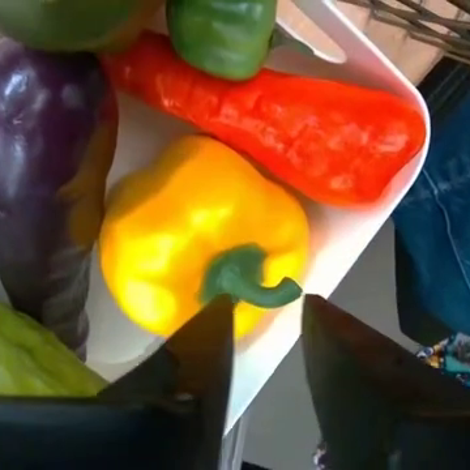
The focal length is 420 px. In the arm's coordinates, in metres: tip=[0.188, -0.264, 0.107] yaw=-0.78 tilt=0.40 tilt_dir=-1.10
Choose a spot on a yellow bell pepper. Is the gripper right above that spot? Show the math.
Yellow bell pepper: pixel (200, 235)
Spot straight below the gripper: (207, 254)
Offset right in the picture ≈ -0.001 m
Offset up in the picture ≈ 0.007 m
Picture right, in the arm's axes = (cos(yaw), sin(yaw)) = (cos(-0.78), sin(-0.78)) = (0.711, -0.703)
Picture up, in the arm's axes = (-sin(yaw), cos(yaw)) = (0.703, 0.711)
Move = offset right × picture right + offset up × picture up = -0.001 × (0.711, -0.703) + 0.007 × (0.703, 0.711) = (0.004, 0.006) m
New position = tip + move = (0.188, -0.264) + (0.004, 0.006) = (0.192, -0.258) m
Distance to move = √(0.004² + 0.006²) = 0.007 m
Lined up (within 0.02 m)? 0.007 < 0.02, so yes
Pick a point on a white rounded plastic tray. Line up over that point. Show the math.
White rounded plastic tray: pixel (357, 248)
Spot straight below the gripper: (207, 254)
Offset right in the picture ≈ 0.058 m
Offset up in the picture ≈ -0.007 m
Picture right, in the arm's axes = (cos(yaw), sin(yaw)) = (cos(-0.78), sin(-0.78)) = (0.711, -0.703)
Picture up, in the arm's axes = (-sin(yaw), cos(yaw)) = (0.703, 0.711)
Move = offset right × picture right + offset up × picture up = 0.058 × (0.711, -0.703) + (-0.007) × (0.703, 0.711) = (0.036, -0.046) m
New position = tip + move = (0.188, -0.264) + (0.036, -0.046) = (0.224, -0.310) m
Distance to move = √(0.036² + (-0.046)²) = 0.058 m
Lined up before moving (within 0.02 m)? 0.058 ≥ 0.02, so no
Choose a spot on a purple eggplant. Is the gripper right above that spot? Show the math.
Purple eggplant: pixel (39, 156)
Spot straight below the gripper: (207, 254)
Offset right in the picture ≈ -0.044 m
Offset up in the picture ≈ 0.035 m
Picture right, in the arm's axes = (cos(yaw), sin(yaw)) = (cos(-0.78), sin(-0.78)) = (0.711, -0.703)
Picture up, in the arm's axes = (-sin(yaw), cos(yaw)) = (0.703, 0.711)
Move = offset right × picture right + offset up × picture up = -0.044 × (0.711, -0.703) + 0.035 × (0.703, 0.711) = (-0.007, 0.056) m
New position = tip + move = (0.188, -0.264) + (-0.007, 0.056) = (0.181, -0.208) m
Distance to move = √((-0.007)² + 0.056²) = 0.056 m
Lined up (within 0.02 m)? 0.056 ≥ 0.02, so no
